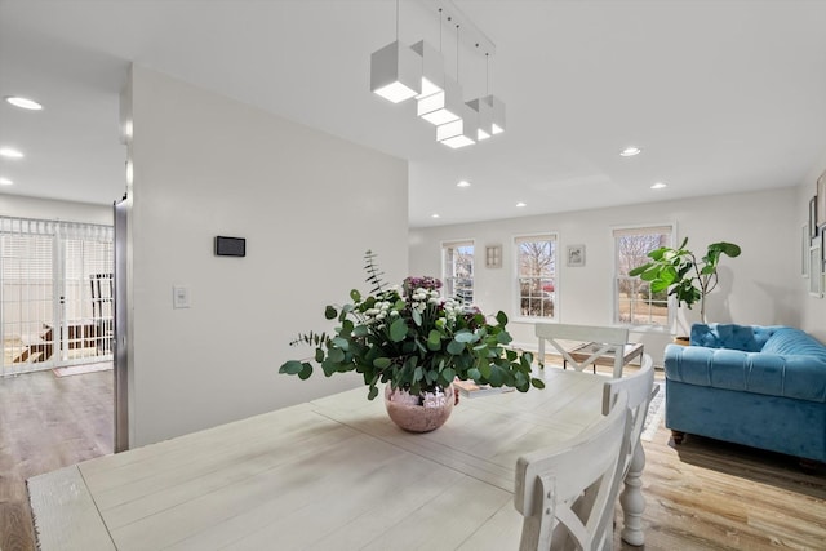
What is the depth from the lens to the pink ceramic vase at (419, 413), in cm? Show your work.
Opposite edges: (384, 403), (458, 401)
True span across the line of sight ≈ 22.5 cm
Span in the image = sqrt((458 - 384)^2 + (403 - 401)^2) = 74 px
Focal length ≈ 390 px
Distance = focal length * true span / span in the image = 390 * 22.5 / 74 = 118.6 cm
